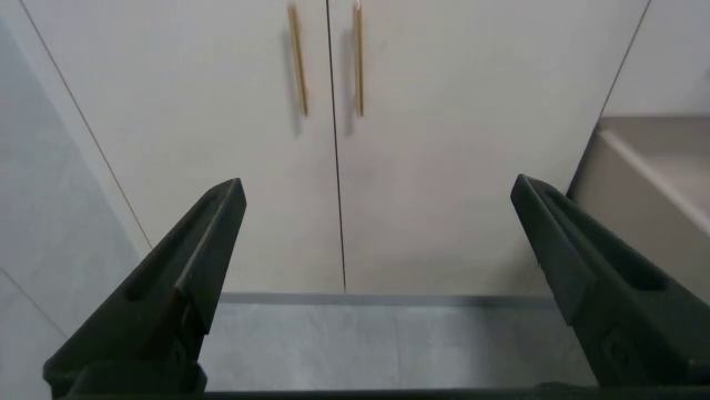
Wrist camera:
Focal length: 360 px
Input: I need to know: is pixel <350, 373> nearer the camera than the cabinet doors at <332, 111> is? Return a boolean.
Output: false
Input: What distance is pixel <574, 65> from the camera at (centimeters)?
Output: Close to 49.2 centimeters.
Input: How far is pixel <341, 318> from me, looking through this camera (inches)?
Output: I'd say 35.5 inches.
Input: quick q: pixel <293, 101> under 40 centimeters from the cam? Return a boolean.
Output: false
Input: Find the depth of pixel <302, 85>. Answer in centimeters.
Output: Maybe 49.8 centimeters.
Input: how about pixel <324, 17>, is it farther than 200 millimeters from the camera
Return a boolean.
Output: true
